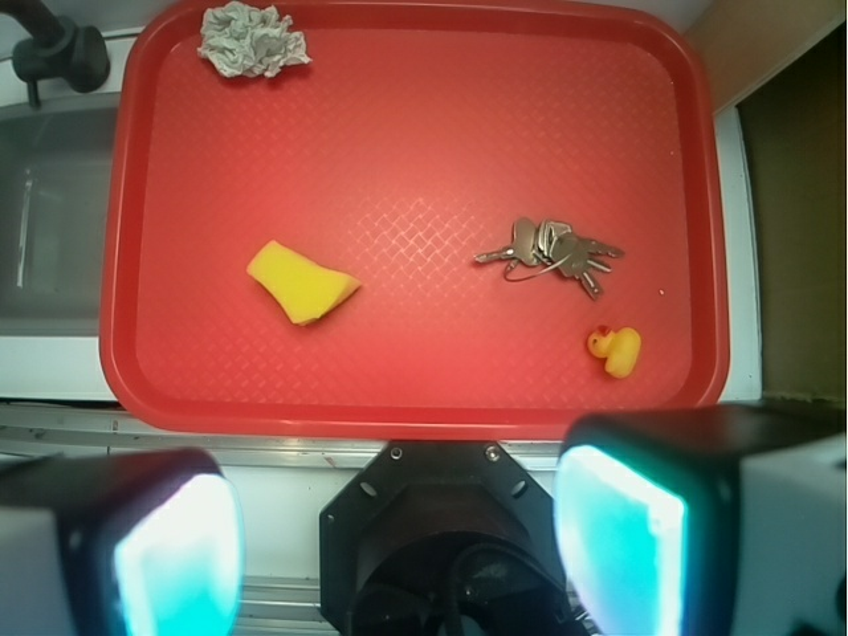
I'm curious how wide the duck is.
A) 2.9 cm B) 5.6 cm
A) 2.9 cm
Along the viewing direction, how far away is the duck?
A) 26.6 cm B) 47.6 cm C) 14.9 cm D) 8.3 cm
A) 26.6 cm
